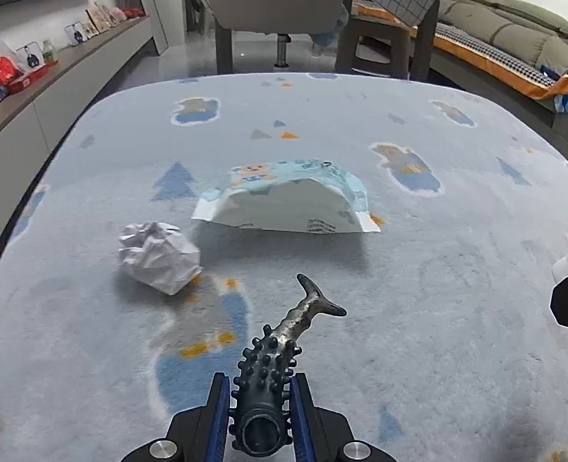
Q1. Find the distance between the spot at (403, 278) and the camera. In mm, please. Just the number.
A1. 204

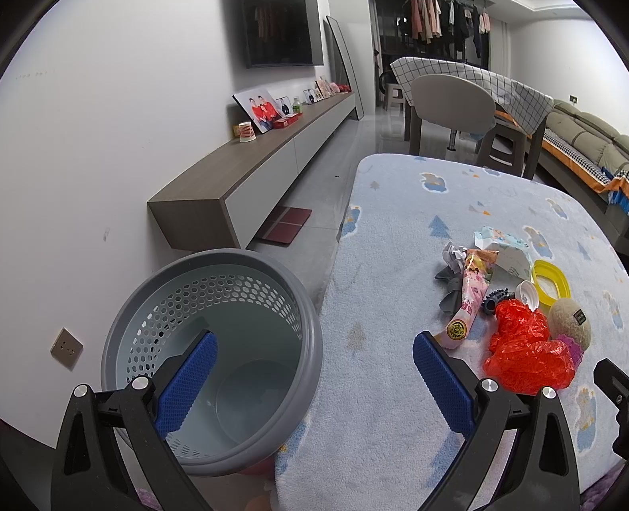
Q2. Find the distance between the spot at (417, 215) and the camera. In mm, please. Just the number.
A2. 353

